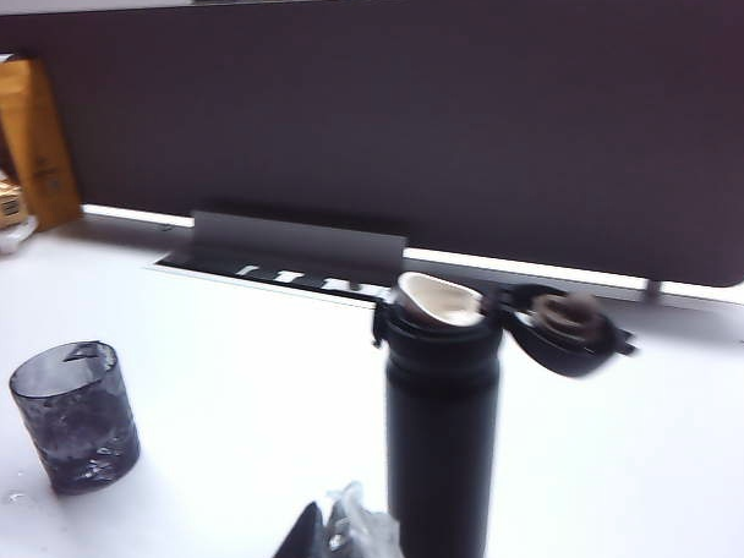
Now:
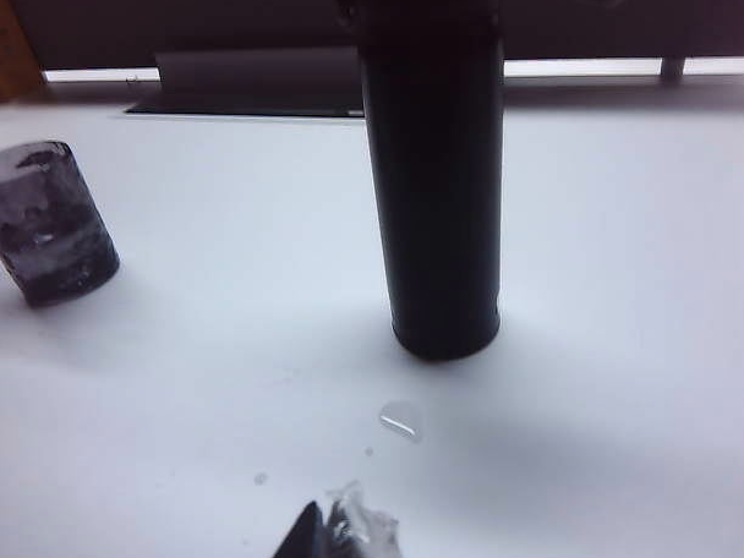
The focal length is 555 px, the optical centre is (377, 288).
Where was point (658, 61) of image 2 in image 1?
[640, 279]
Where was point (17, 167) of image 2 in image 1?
[65, 360]
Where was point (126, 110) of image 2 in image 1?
[160, 261]
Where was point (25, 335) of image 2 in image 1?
[47, 528]
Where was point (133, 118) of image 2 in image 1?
[168, 272]
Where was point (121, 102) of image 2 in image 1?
[155, 247]
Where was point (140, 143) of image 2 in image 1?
[168, 303]
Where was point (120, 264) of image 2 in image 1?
[140, 451]
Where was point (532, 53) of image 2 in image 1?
[529, 258]
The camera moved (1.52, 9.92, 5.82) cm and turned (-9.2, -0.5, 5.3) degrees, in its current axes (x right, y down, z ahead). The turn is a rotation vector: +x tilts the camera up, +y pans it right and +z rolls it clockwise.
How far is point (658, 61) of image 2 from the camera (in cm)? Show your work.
Match in image 1: (640, 279)
Lens distortion: small
Corrected for the turn = (640, 279) rotated by (9.2, 0.5, -5.3) degrees = (645, 163)
Disparity in y = 163 - 61 = 102 px
Pixels from centre = 163 - 288 = -125 px
Depth = (focal length × move down - pixels from centre × move ahead) / disparity = (555 × 9.92 - (-125) × 5.82) / 102 = (5505.6 - (-727.5)) / 102 = 6233.1 / 102 = 61.1 cm
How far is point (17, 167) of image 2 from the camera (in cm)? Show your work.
Match in image 1: (65, 360)
Lens distortion: small
Corrected for the turn = (65, 360) rotated by (9.2, 0.5, -5.3) degrees = (79, 298)
Disparity in y = 298 - 167 = 131 px
Pixels from centre = 298 - 288 = 10 px
Depth = (focal length × move down - pixels from centre × move ahead) / disparity = (555 × 9.92 - 10 × 5.82) / 131 = (5505.6 - 58.2) / 131 = 5447.4 / 131 = 41.6 cm
